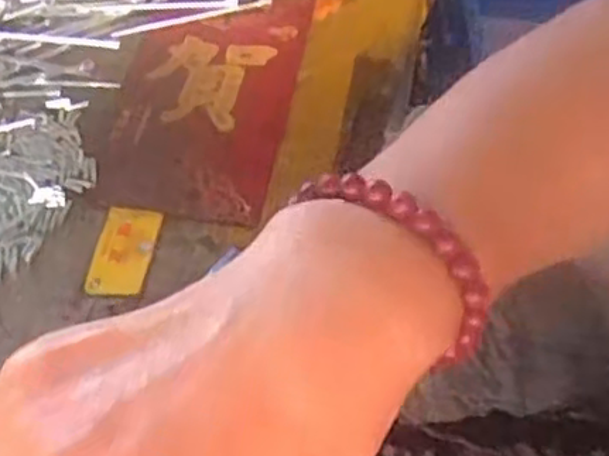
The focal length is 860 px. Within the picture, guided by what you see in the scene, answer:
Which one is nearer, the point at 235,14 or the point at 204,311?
the point at 204,311

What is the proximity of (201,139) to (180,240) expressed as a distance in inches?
2.38

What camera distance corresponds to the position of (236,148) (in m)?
0.396

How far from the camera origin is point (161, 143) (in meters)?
0.400

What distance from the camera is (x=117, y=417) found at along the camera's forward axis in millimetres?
198

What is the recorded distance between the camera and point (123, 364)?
20.8 centimetres

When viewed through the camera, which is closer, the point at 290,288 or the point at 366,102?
the point at 290,288

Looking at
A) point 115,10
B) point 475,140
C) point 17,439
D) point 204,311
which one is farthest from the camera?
point 115,10

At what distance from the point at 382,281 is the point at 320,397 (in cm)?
3.8

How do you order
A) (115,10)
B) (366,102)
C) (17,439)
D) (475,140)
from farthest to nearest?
1. (115,10)
2. (366,102)
3. (475,140)
4. (17,439)

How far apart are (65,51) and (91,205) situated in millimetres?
107

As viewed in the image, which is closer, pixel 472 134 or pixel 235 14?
pixel 472 134

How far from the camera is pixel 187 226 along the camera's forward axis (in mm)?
367

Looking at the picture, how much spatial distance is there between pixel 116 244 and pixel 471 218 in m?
0.151

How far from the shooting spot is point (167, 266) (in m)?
0.357

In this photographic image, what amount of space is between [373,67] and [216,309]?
0.242 meters

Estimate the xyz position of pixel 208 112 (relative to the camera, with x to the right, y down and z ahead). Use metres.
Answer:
(-0.047, -0.056, 0.410)

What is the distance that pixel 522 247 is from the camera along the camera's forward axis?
30.4 cm

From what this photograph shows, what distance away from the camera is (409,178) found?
0.301 metres

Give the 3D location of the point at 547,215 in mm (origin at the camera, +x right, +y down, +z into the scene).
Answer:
(80, -5, 301)

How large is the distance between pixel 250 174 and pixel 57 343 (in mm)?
186

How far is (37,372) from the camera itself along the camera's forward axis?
0.679 feet

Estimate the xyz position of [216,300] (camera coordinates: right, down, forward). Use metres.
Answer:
(-0.023, 0.019, 0.225)
